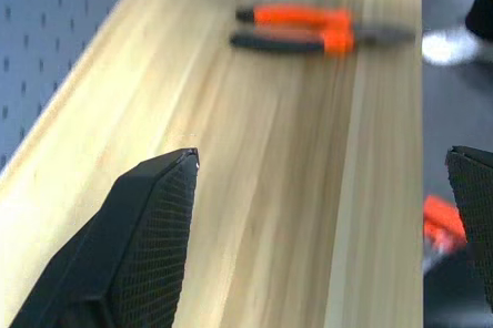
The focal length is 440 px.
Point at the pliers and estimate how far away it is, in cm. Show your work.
Position in the image: (329, 32)
Edge pixels: (254, 26), (414, 36)
Size in the image = sqrt((414 - 254)^2 + (36 - 26)^2) = 160 px
Physical size: about 13.9 cm
Distance = focal length * physical size / size in the image = 440 * 13.9 / 160 = 38.2 cm
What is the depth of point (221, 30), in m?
0.384
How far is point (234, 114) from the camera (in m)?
0.326
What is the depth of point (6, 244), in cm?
26.4
